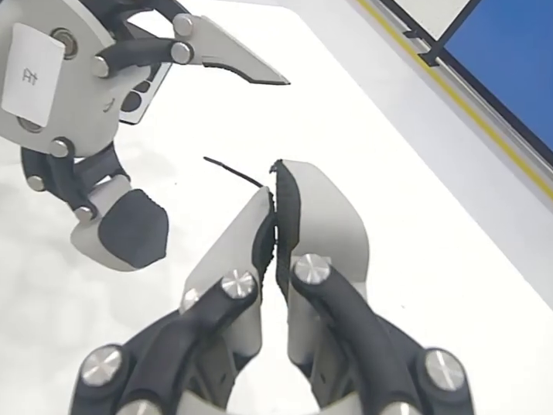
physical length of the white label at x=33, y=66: 3.8 centimetres
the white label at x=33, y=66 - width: 2.1 centimetres
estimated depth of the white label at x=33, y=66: 14.4 centimetres
